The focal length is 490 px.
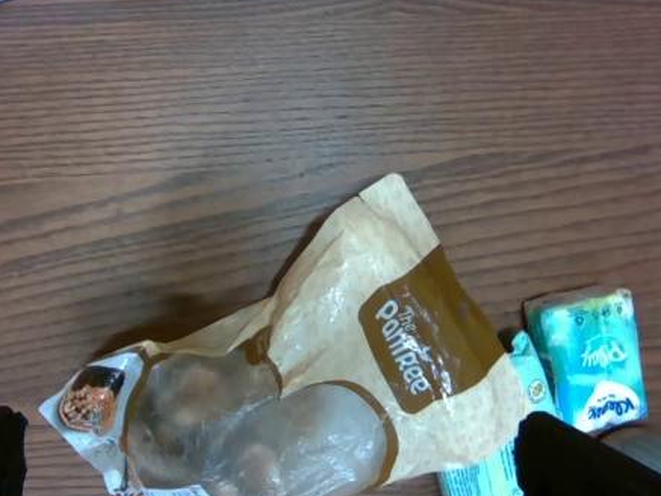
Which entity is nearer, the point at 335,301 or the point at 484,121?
the point at 335,301

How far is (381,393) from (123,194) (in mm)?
171

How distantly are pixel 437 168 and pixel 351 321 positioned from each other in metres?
0.110

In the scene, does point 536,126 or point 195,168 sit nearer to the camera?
point 195,168

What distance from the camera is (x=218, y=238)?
267 mm

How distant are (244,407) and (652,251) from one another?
25.8cm

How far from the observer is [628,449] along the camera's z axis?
292mm

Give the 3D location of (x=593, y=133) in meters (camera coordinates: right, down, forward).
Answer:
(0.152, -0.066, 0.300)

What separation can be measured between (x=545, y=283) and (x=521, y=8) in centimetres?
15.8

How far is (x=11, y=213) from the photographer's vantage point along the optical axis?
247 millimetres

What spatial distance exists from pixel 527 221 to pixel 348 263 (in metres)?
0.127

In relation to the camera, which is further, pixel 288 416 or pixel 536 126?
pixel 536 126

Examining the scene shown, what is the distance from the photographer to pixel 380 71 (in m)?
0.277

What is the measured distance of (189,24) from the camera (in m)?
0.258

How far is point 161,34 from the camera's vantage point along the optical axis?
0.256m

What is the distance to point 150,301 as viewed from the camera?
0.859 ft

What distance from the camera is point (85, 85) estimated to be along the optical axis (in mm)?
250

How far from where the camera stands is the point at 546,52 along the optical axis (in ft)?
0.963

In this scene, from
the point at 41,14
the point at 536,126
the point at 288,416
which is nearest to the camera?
the point at 288,416

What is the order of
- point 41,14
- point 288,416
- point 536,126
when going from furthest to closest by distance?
point 536,126, point 41,14, point 288,416

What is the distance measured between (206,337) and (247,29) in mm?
167

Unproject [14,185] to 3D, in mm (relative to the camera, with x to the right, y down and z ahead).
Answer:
(-169, -34, 246)

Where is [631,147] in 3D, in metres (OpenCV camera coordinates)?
(0.175, -0.059, 0.305)
